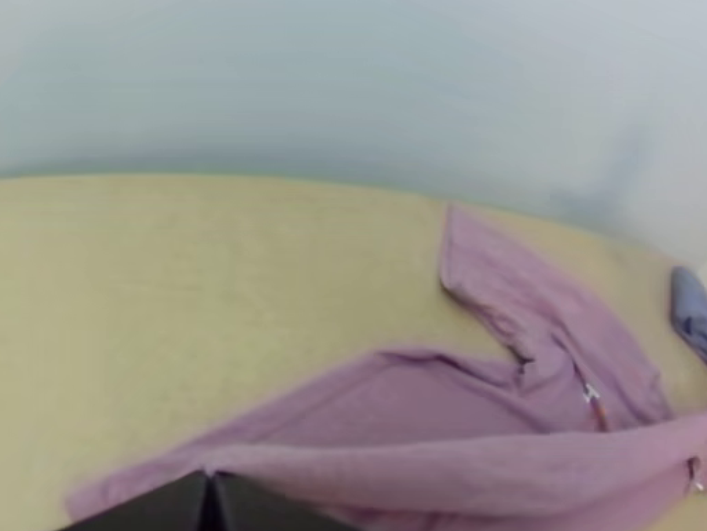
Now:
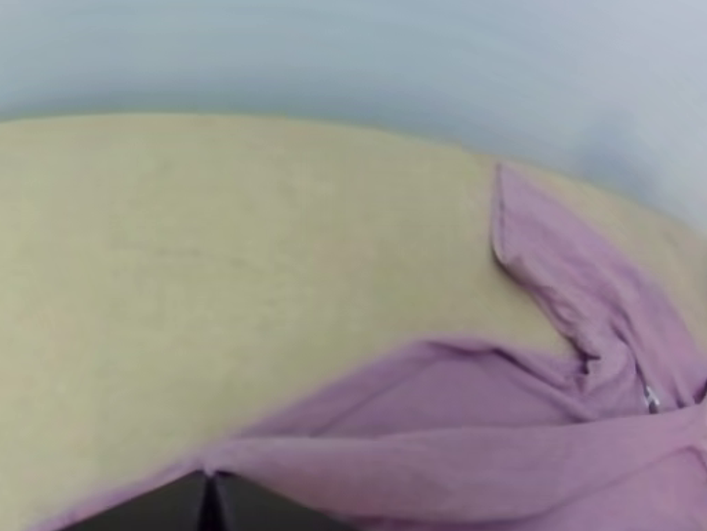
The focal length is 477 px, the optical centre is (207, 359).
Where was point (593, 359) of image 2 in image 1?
[529, 361]
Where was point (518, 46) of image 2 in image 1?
[464, 101]
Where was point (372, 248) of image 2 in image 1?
[336, 281]
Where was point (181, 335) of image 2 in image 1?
[185, 349]
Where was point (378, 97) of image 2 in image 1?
[343, 154]
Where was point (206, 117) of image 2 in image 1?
[200, 176]
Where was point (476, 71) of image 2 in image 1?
[427, 126]
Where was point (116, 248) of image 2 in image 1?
[132, 283]
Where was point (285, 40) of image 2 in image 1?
[265, 110]
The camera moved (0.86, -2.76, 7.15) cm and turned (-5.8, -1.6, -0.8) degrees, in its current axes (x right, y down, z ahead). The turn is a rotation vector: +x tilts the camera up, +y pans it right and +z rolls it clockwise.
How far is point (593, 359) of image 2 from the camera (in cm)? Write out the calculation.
Match in image 1: (529, 361)
Lens distortion: too large to triangulate
Estimated depth ≈ 27.1 cm
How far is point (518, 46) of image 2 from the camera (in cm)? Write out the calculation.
Match in image 1: (464, 101)
Lens distortion: too large to triangulate
Estimated depth ≈ 28.0 cm
